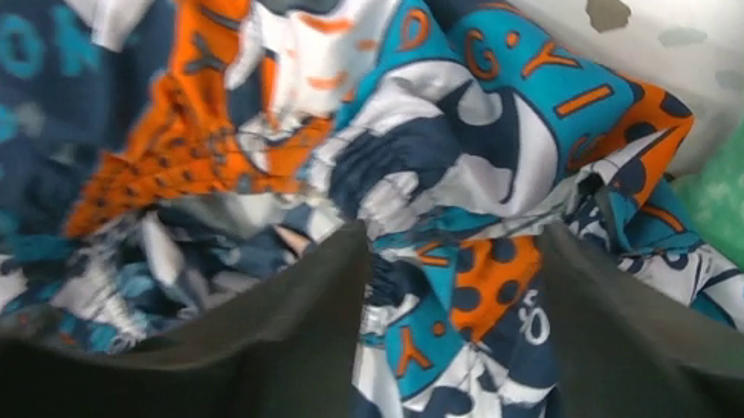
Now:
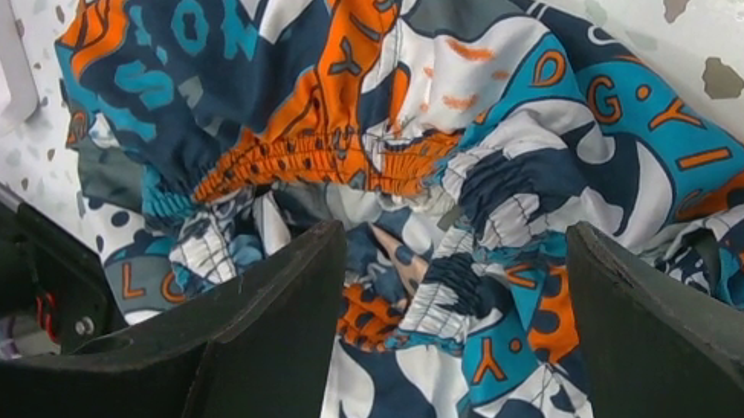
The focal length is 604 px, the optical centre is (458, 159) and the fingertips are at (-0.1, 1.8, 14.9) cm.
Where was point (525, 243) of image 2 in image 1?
[413, 225]
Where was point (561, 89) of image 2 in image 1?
[428, 49]
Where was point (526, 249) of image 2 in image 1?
[420, 229]
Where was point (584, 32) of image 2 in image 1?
out of view
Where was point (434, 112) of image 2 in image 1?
[304, 97]
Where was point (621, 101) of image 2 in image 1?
[494, 53]
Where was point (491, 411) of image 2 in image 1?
[419, 402]
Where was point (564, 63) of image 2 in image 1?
[428, 21]
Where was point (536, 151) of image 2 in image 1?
[406, 124]
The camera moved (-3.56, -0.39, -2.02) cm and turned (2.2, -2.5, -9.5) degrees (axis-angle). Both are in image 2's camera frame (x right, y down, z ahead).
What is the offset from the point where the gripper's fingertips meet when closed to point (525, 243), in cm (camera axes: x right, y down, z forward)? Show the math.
In image 1: (413, 225)
Lens distortion: small
Corrected for the turn = (413, 225) rotated by (-2.2, 2.5, 9.5) degrees = (427, 242)
Disparity in x = 427 - 525 = -98 px
Pixels from centre = 427 - 458 = -31 px
Depth = (focal length * move right - pixels from centre * move ahead) / disparity = (604 * (-3.56) - (-31) * (-2.02)) / (-98) = (-2150.24 - 62.62) / (-98) = -2212.86 / (-98) = 22.6 cm
Right of the camera = (x - centre x) * depth / focal length = (525 - 458) * 22.6 / 604 = 2.5 cm
Down from the camera = (y - centre y) * depth / focal length = (243 - 159) * 22.6 / 604 = 3.1 cm
From the fingertips = (right, down, depth) - fingertips = (2.5, 3.1, 22.6) - (-0.1, 1.8, 14.9) = (2.6, 1.3, 7.7) cm
Between the fingers? no
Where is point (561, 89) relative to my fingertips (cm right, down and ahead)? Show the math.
In image 1: (428, 49)
Lens distortion: small
Corrected for the turn = (428, 49) rotated by (-2.2, 2.5, 9.5) degrees = (471, 72)
Disparity in x = 471 - 561 = -90 px
Pixels from centre = 471 - 458 = 13 px
Depth = (focal length * move right - pixels from centre * move ahead) / disparity = (604 * (-3.56) - 13 * (-2.02)) / (-90) = (-2150.24 - (-26.26)) / (-90) = -2123.98 / (-90) = 23.6 cm
Right of the camera = (x - centre x) * depth / focal length = (561 - 458) * 23.6 / 604 = 4.0 cm
Down from the camera = (y - centre y) * depth / focal length = (89 - 159) * 23.6 / 604 = -2.7 cm
From the fingertips = (right, down, depth) - fingertips = (4.0, -2.7, 23.6) - (-0.1, 1.8, 14.9) = (4.1, -4.5, 8.7) cm
Between the fingers? no
